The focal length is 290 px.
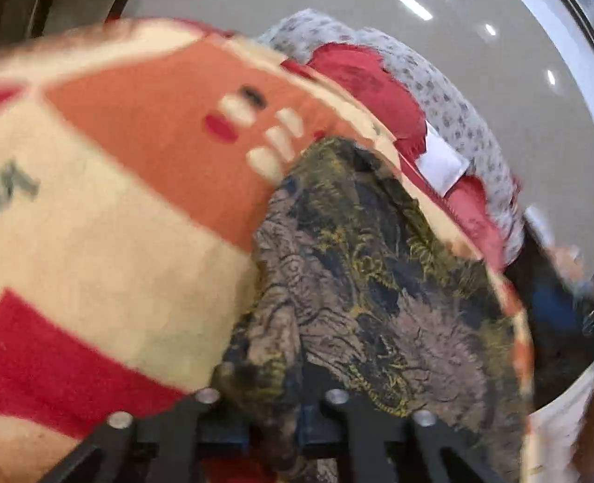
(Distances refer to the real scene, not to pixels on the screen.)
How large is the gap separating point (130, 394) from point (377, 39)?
110.2 centimetres

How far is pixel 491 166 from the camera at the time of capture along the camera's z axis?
91.3 centimetres

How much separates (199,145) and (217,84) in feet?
0.32

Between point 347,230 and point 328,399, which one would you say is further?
point 347,230

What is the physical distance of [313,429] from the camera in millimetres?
65

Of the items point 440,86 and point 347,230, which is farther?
point 440,86

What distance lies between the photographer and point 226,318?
0.408ft

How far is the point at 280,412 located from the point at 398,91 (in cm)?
84.7

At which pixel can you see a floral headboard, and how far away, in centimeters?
(456, 103), 84.0 centimeters

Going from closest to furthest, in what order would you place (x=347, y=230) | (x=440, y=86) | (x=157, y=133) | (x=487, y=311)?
(x=157, y=133) → (x=347, y=230) → (x=487, y=311) → (x=440, y=86)

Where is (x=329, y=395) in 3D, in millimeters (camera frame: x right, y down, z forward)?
(11, 45, 75)

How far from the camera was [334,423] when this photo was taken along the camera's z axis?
0.07 metres

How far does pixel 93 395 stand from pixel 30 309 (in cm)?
3.9

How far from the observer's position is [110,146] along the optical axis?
0.12 metres

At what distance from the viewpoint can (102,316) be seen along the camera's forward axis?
8.6cm

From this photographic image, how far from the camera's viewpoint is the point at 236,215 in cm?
16.5

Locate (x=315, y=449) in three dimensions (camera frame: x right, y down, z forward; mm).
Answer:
(6, 54, 60)

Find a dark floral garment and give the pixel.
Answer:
[373,285]

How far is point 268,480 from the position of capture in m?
0.09
